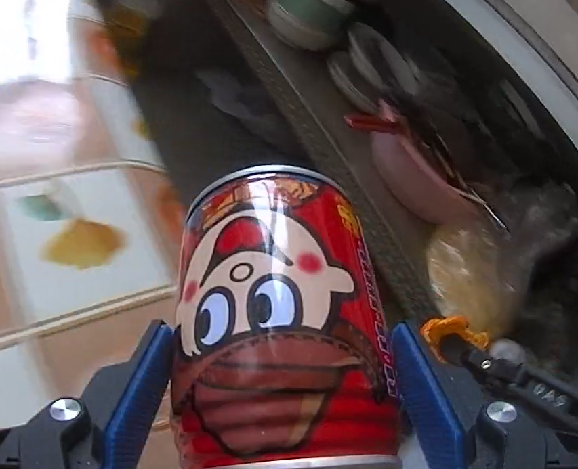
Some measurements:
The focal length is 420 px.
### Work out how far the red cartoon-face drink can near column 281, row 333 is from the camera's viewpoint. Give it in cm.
9.1 cm.

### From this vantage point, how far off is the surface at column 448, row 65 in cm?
77.7 cm.

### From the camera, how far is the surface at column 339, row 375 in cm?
8.9 cm.

